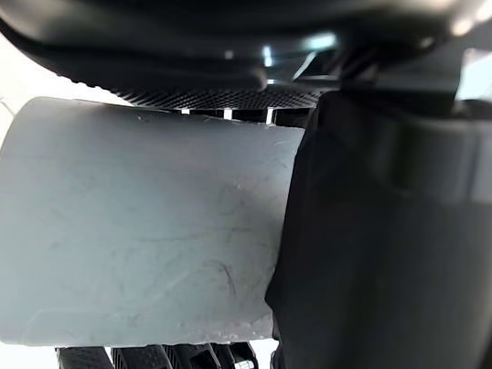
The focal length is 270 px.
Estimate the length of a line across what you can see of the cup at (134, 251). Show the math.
Real size ≈ 6.1 cm
Opposite edges: (122, 345), (152, 112)
Apparent size = √((152 - 122)² + (345 - 112)²) = 235 px
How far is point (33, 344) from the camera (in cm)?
6.7
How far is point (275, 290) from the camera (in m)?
0.07
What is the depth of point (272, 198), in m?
0.07
